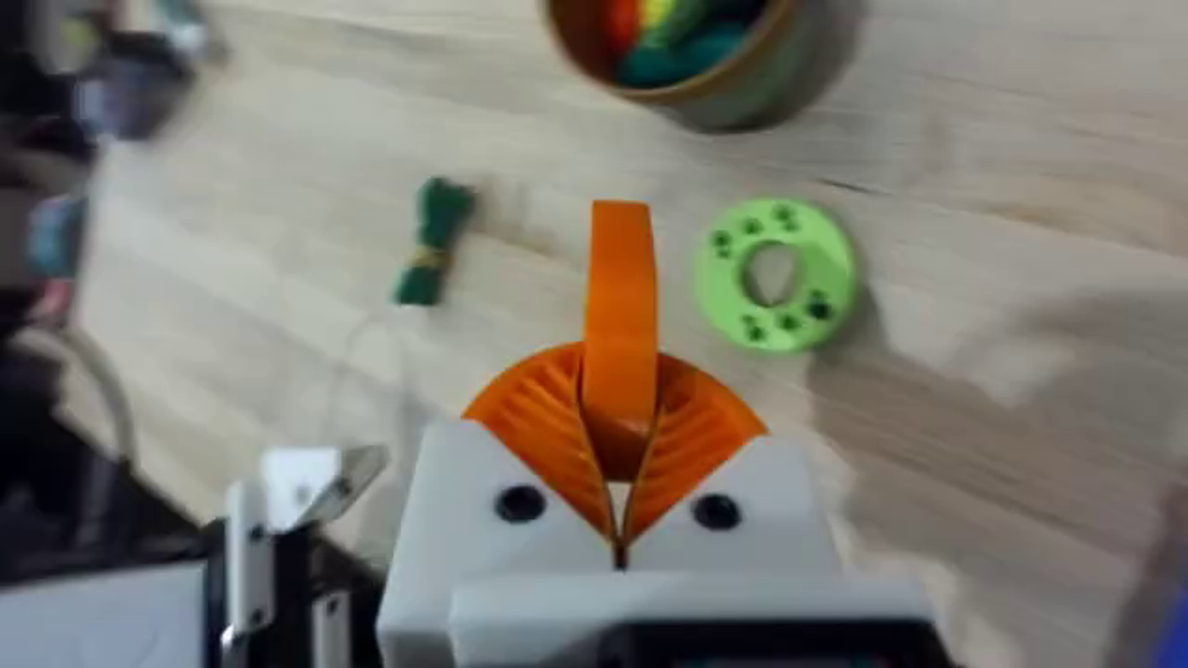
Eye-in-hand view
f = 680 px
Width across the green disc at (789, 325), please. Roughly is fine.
87 millimeters
